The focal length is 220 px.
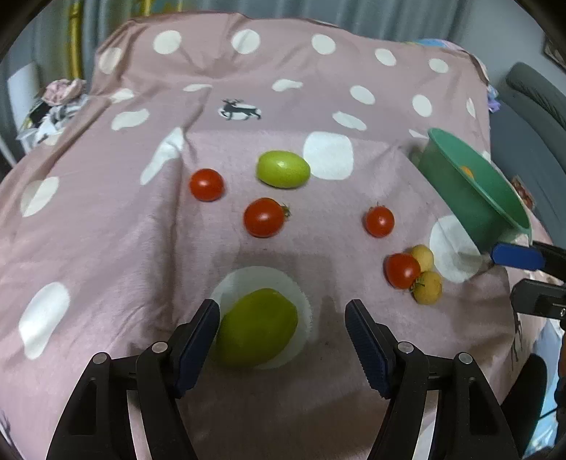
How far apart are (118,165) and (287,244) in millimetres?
215

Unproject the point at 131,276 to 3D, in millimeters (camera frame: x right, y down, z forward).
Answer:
(-83, 24, 101)

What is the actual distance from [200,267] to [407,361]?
0.13 meters

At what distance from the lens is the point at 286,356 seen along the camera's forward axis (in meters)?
0.12

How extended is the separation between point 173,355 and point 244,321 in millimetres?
42

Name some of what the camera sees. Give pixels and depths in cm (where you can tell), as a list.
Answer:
- pink dotted cloth (103, 232): 14.6 cm
- grey chair (539, 104)
- green fruit (257, 328): 10.0 cm

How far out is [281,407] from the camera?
9.6cm

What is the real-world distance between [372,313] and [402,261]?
47 mm

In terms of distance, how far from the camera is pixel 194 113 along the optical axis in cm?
27.4

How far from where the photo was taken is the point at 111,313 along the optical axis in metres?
0.09

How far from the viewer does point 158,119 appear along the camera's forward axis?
27.3 cm

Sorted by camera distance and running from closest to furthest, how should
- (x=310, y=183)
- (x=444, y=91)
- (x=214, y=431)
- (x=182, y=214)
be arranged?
(x=214, y=431), (x=182, y=214), (x=310, y=183), (x=444, y=91)

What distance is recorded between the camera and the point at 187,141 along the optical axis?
7.79 inches

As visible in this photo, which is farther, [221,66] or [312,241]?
[221,66]

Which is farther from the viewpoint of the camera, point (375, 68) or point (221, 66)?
point (375, 68)

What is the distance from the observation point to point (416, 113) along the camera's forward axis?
48.9cm

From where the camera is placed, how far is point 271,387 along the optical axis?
0.10 metres

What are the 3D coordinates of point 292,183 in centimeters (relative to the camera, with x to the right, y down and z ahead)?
(0.9, -4.3, 20.5)
